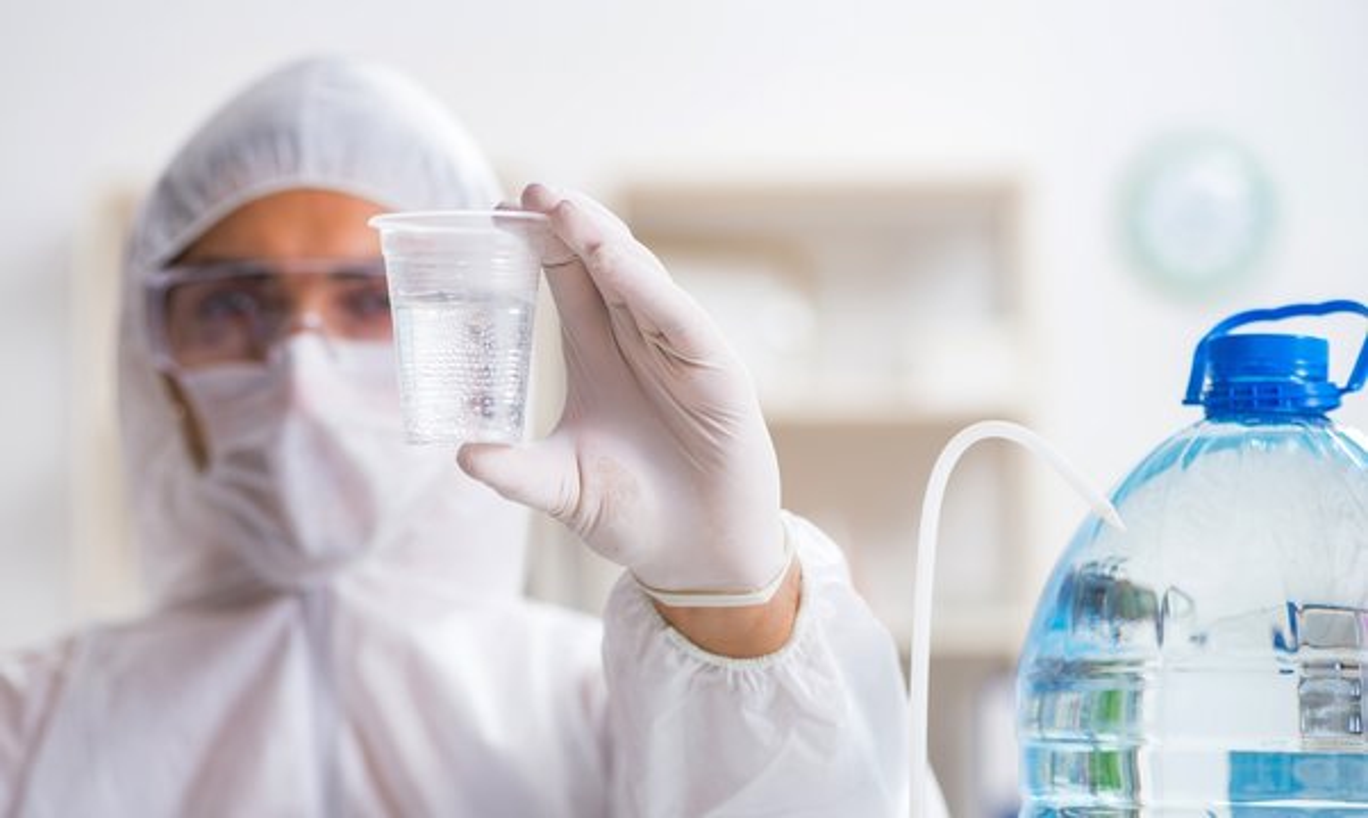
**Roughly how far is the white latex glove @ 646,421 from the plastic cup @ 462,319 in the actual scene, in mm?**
Straight line: 111mm.

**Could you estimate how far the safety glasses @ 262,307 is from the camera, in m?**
That's 1.479m.

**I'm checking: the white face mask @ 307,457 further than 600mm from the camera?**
Yes.

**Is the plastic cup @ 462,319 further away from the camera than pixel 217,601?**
No.

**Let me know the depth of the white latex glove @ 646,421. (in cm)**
That's 110.9cm.

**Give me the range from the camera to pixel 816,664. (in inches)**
Pixel 816,664 sits about 45.1in away.

